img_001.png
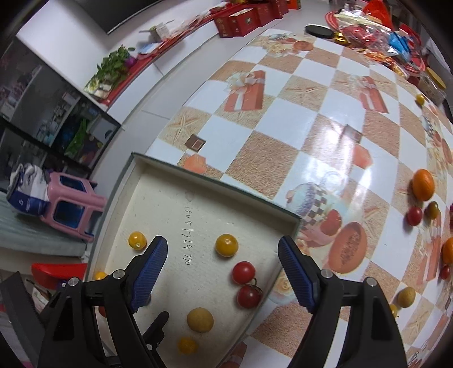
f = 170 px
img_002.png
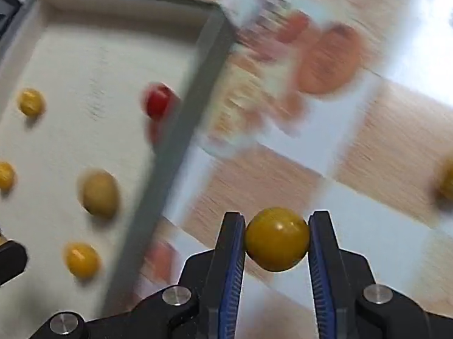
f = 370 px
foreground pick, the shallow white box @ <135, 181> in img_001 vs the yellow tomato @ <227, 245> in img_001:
the yellow tomato
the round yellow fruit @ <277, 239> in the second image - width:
21 millimeters
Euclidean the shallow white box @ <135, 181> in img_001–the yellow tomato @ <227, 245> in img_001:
157 millimeters
